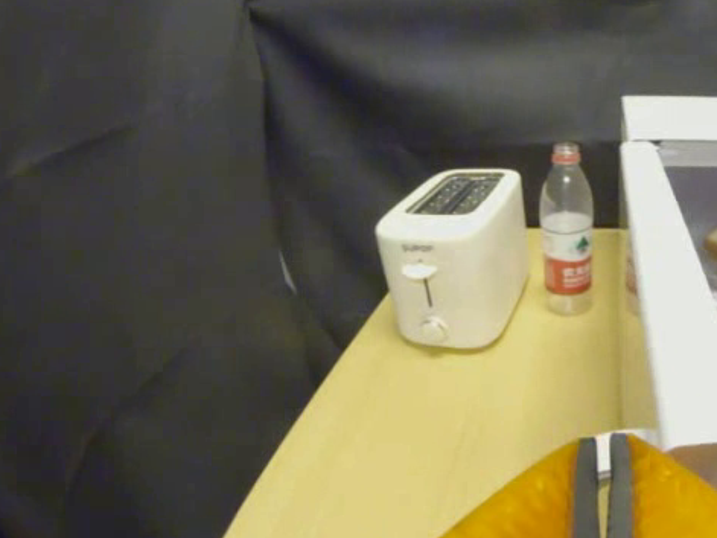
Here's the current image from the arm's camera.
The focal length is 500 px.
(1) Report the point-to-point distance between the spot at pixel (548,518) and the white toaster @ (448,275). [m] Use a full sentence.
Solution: The real-world distance between the spot at pixel (548,518) and the white toaster @ (448,275) is approximately 0.422m.
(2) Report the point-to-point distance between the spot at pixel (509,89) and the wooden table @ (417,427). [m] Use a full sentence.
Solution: The real-world distance between the spot at pixel (509,89) and the wooden table @ (417,427) is approximately 0.576m.
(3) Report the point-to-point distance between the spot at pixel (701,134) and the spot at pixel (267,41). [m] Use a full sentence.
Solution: The real-world distance between the spot at pixel (701,134) and the spot at pixel (267,41) is approximately 0.769m.
